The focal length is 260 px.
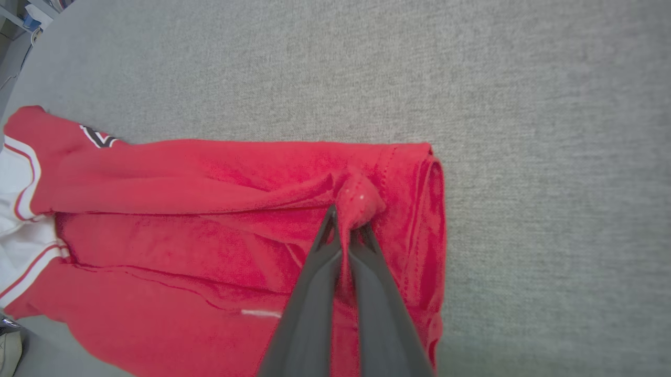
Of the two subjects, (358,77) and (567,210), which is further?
(358,77)

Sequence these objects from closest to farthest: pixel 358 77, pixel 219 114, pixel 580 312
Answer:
pixel 580 312
pixel 358 77
pixel 219 114

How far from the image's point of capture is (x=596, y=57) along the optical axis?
97 millimetres

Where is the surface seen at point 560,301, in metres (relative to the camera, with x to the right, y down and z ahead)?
(0.082, 0.041, 0.091)

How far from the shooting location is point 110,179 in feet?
0.614

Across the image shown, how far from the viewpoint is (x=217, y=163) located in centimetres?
15.2

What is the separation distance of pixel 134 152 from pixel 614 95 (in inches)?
10.35

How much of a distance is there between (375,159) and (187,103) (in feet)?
0.471

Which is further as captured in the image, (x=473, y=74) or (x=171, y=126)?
(x=171, y=126)

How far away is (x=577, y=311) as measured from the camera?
8.9 centimetres

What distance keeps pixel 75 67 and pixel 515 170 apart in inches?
16.48

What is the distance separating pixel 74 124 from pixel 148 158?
129 millimetres

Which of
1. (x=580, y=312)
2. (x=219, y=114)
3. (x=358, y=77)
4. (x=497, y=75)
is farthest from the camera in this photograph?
(x=219, y=114)

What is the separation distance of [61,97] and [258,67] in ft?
0.916

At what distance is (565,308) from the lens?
0.090 meters

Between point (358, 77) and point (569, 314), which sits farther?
point (358, 77)

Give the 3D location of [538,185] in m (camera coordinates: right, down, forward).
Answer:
(0.078, -0.001, 0.098)

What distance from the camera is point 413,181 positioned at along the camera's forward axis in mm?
103

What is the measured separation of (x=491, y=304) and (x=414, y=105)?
90 mm

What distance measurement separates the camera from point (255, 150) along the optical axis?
14.3cm

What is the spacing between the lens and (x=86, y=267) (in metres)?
0.197

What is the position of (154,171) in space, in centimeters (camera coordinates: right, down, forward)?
(-12.1, -1.2, 16.9)

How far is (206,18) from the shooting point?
0.189m
